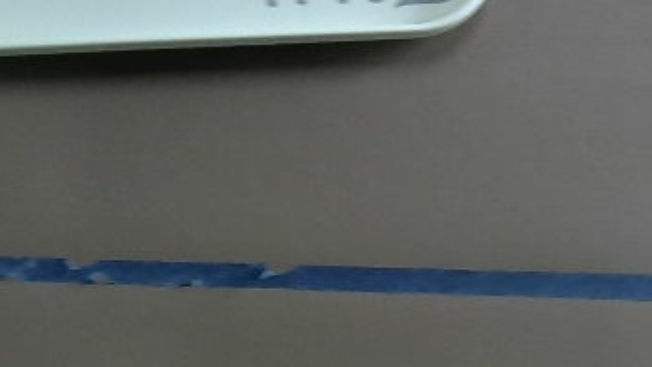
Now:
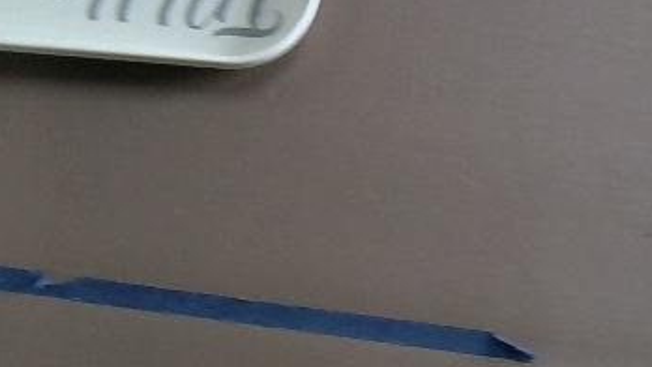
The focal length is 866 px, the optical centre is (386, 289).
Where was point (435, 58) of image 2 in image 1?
[631, 1]
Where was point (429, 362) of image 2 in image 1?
out of view
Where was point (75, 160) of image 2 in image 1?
[273, 150]
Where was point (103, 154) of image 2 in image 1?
[301, 141]
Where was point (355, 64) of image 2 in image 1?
[547, 17]
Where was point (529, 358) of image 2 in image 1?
out of view
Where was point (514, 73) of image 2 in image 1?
out of view
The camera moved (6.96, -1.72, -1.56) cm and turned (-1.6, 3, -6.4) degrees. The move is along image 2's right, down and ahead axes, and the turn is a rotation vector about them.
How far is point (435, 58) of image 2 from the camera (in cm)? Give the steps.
In image 1: (631, 1)
Lens distortion: small
Without the rotation = (631, 1) rotated by (1.6, -3, 6.4) degrees = (616, 5)
Shift in x = 616 - 435 = 181 px
Pixels from centre = 616 - 386 = 230 px
Depth = (focal length * move right - pixels from centre * move ahead) / shift = (866 * 6.96 - 230 * (-1.56)) / 181 = (6027.36 - (-358.8)) / 181 = 6386.16 / 181 = 35.3 cm
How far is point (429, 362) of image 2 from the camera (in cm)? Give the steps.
In image 1: out of view, so can't triangulate
Depth ~ 33.8 cm
